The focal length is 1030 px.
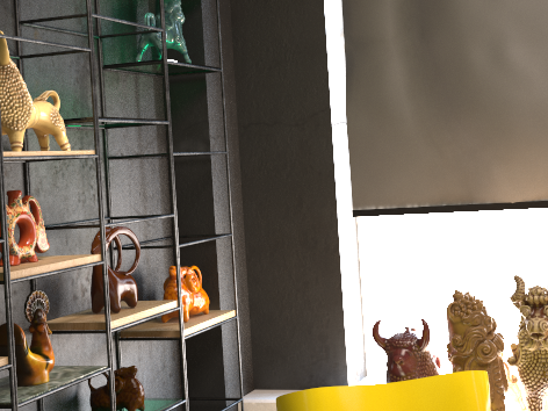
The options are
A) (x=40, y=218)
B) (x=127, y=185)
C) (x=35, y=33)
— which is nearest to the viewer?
(x=40, y=218)

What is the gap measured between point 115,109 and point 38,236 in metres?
0.87

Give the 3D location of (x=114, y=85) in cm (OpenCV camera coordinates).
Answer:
(-60, -46, 394)

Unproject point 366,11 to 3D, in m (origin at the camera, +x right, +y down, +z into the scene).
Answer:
(0.39, -0.83, 4.31)

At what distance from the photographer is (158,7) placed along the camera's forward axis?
4.07 meters

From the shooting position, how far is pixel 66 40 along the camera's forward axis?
365 cm

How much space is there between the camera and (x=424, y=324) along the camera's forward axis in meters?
3.59

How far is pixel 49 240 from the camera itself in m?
3.51

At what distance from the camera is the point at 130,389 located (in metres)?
3.57

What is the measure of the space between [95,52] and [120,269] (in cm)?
82

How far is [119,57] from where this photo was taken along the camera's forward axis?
157 inches

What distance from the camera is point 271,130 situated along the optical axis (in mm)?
4500

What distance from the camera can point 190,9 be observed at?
428 centimetres

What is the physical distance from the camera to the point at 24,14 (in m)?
3.43

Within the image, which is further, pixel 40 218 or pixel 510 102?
pixel 510 102

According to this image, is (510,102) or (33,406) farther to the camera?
(510,102)

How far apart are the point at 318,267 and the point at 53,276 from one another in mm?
1311

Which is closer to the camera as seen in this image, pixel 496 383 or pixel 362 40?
pixel 496 383

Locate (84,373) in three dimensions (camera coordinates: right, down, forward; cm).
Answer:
(-58, 51, 323)

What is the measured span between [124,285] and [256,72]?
1.34 meters

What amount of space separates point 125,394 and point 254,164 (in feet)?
4.36

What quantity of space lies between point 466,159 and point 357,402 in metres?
1.50

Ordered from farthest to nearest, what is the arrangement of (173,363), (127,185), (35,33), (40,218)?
(173,363) > (127,185) > (35,33) > (40,218)
